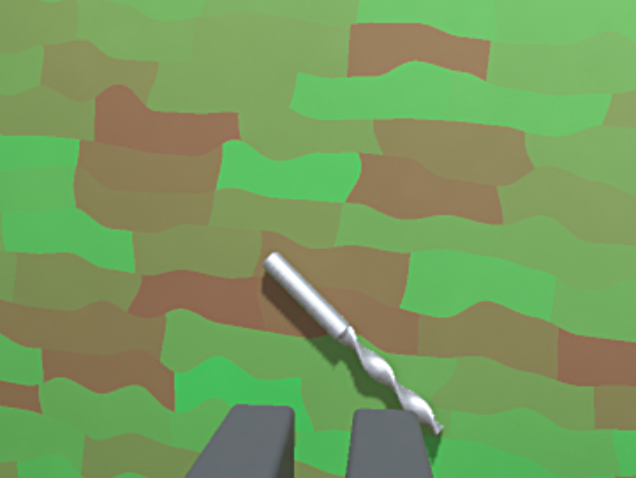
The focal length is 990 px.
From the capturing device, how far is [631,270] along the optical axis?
239 millimetres

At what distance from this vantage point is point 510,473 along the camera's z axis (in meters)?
0.253

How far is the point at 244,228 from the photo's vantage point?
27.0 centimetres

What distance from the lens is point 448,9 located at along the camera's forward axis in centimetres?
24.8

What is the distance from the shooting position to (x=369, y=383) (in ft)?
0.862

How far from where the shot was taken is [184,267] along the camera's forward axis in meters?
0.276

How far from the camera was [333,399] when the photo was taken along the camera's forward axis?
0.266 metres
